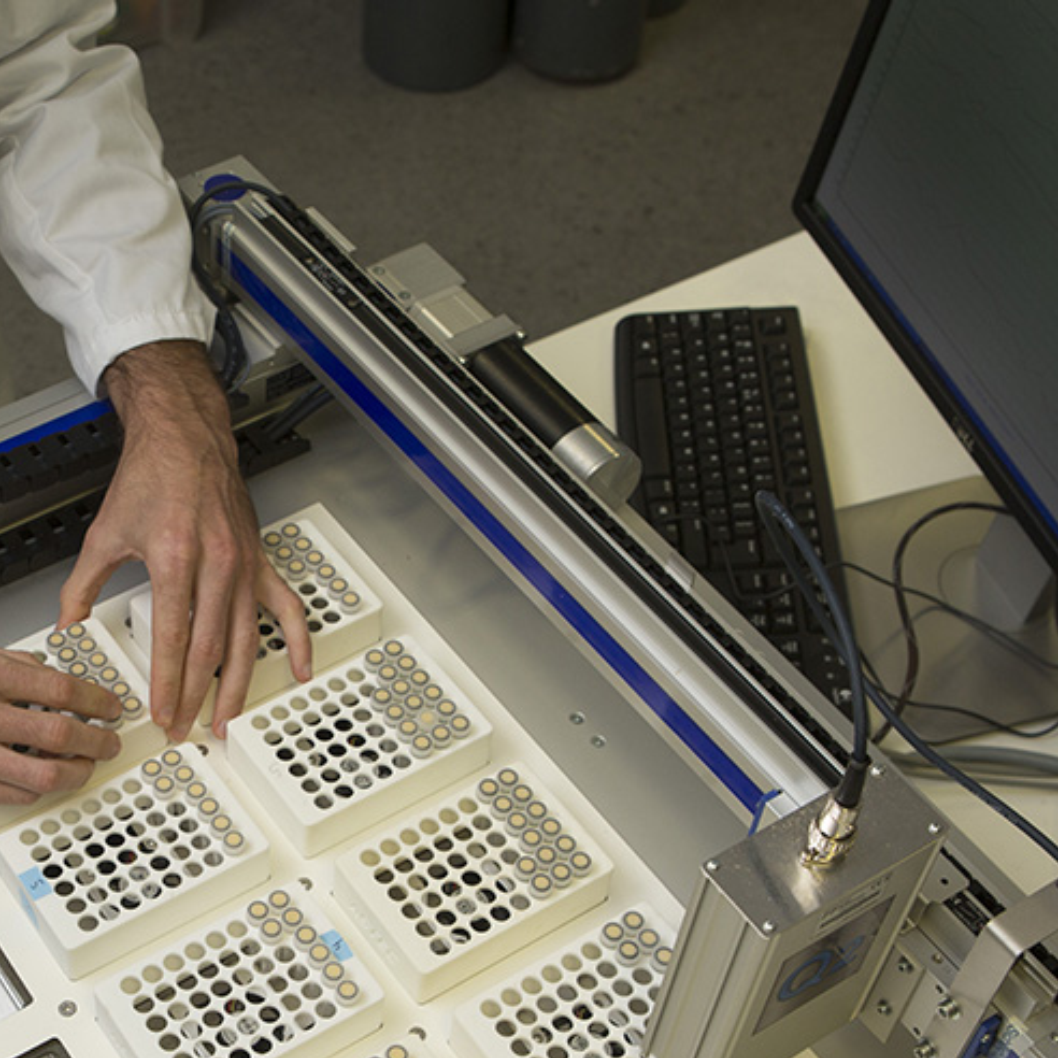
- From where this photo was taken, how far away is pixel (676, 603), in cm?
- Roughly 128.5 cm.
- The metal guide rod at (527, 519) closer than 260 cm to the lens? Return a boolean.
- True
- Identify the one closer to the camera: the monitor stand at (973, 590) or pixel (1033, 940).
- Pixel (1033, 940).
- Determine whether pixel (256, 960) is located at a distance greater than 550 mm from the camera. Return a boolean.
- True
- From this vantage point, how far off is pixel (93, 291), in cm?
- Roughly 152.9 cm.
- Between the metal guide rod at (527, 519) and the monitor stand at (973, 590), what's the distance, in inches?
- Roughly 14.4 in.
